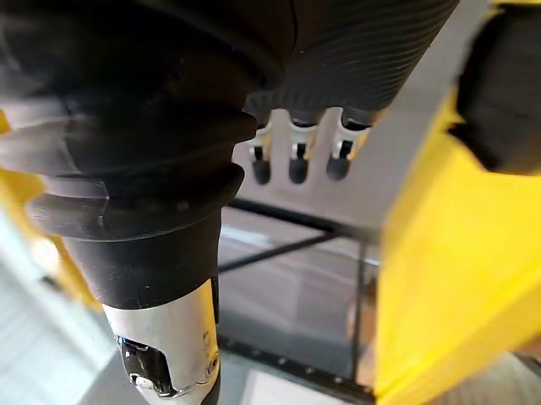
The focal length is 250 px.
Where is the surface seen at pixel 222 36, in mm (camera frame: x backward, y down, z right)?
(-48, -33, -8)

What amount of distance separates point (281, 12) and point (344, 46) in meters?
0.02

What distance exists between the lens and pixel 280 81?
6.9 cm

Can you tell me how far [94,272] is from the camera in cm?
7.0

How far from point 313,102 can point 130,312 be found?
9.7 cm

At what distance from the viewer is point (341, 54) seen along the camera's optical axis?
0.245 feet

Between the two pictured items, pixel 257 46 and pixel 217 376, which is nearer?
pixel 257 46

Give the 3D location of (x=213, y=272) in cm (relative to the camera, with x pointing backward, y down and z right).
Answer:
(-8.7, 2.0, -1.7)

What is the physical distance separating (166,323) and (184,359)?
0.72 inches

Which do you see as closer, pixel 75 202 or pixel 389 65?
pixel 75 202

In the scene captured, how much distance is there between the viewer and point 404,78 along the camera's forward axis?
0.09 meters

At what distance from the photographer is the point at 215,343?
0.337ft

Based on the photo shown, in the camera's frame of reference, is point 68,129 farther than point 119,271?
No

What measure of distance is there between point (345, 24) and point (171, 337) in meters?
0.10

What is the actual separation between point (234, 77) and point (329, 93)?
0.05 m

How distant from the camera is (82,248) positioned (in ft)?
0.21

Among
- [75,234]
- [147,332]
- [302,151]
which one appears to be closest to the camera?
[75,234]

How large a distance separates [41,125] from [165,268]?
43 millimetres

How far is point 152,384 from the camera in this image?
3.49 inches

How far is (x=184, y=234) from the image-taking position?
0.07 meters

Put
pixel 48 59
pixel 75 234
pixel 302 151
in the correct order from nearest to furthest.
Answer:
pixel 48 59 < pixel 75 234 < pixel 302 151

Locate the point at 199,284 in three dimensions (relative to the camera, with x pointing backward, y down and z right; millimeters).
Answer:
(-82, 23, -21)

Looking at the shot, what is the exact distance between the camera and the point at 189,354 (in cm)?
9.0
